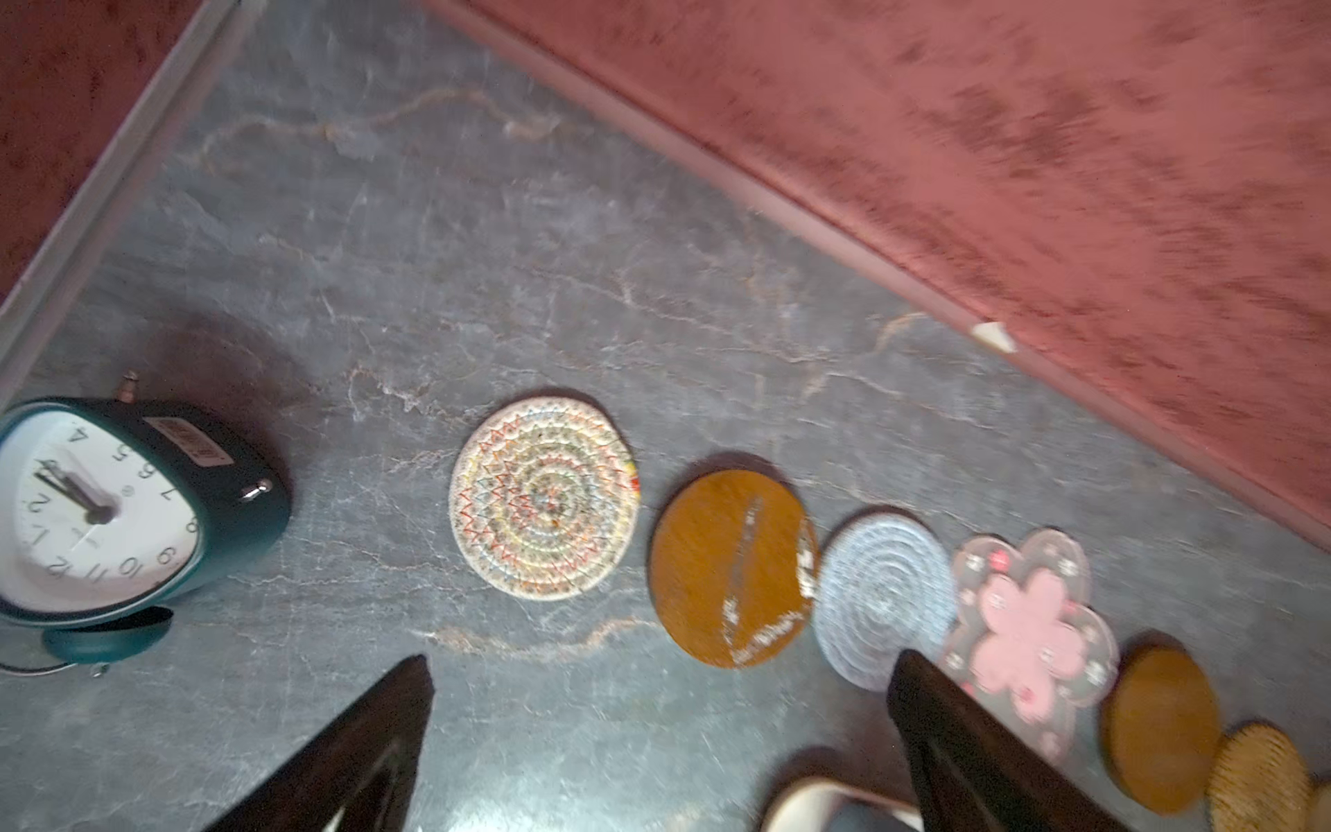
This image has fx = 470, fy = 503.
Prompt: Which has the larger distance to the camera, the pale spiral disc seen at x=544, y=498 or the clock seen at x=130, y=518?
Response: The pale spiral disc.

